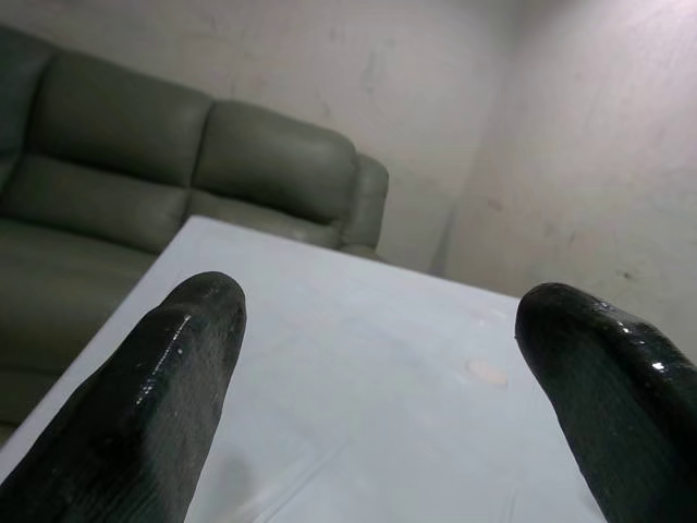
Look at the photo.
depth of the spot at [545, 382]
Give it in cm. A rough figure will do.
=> 9 cm
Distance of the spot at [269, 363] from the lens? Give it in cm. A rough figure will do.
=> 36 cm
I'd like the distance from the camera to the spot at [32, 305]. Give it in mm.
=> 888 mm
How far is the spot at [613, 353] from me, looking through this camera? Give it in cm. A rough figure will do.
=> 7 cm
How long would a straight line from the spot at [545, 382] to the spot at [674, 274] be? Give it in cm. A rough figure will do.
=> 101 cm
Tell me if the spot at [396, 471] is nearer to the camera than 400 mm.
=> yes
